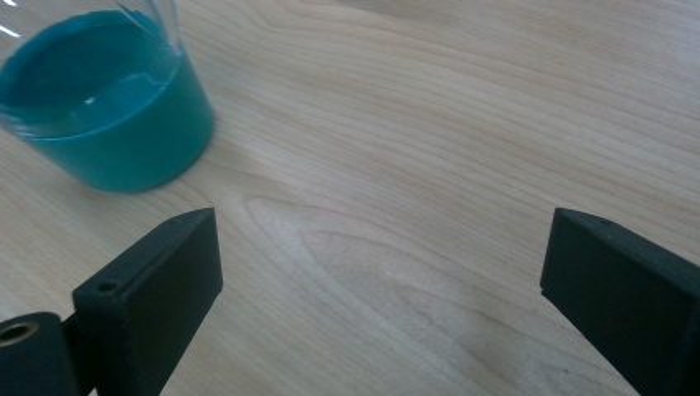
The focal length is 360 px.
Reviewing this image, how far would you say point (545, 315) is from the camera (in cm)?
11.6

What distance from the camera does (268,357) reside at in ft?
0.372

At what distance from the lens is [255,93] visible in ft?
0.556

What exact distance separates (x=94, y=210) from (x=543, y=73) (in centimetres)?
20.5

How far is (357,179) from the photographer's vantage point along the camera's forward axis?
0.472ft

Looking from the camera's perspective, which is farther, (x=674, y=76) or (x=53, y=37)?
(x=674, y=76)

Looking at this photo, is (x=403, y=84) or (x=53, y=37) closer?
(x=53, y=37)

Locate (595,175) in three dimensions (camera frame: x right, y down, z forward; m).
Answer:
(0.096, -0.009, 0.140)

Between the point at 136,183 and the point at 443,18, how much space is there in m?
0.168

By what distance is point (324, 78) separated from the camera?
0.172 meters

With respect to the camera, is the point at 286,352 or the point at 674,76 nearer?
the point at 286,352

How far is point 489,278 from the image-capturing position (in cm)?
12.3

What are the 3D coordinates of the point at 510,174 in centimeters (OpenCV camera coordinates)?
(6.4, -0.9, 14.2)

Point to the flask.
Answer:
(101,99)

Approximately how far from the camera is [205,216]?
0.084m

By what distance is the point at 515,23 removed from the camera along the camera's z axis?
185 millimetres

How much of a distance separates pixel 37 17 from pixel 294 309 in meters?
0.211

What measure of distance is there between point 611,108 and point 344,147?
11.8 centimetres
